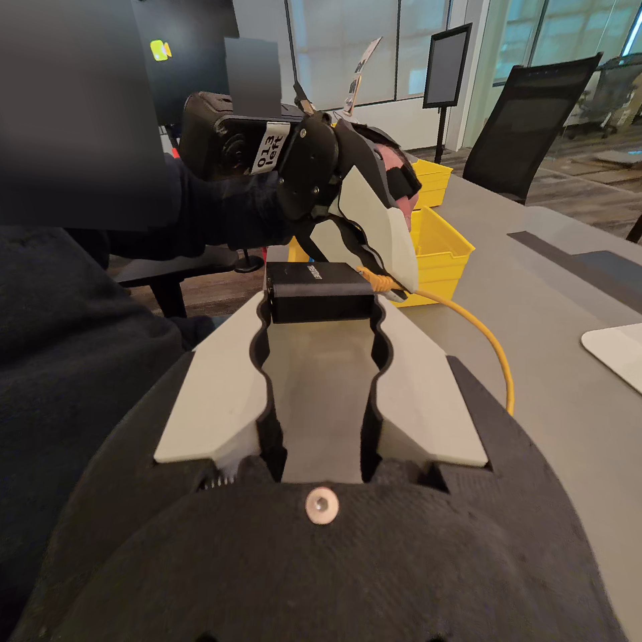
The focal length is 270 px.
Based on this photo, what's the distance between the spot at (73, 396) and the spot at (500, 145) (m)? Digits only. Answer: 1.632
In this image, which is closer: the spot at (391, 49) or the spot at (73, 396)? Answer: spot at (73, 396)
Distance from camera: which is greater, the spot at (500, 145) or the spot at (290, 96)? Answer: spot at (290, 96)
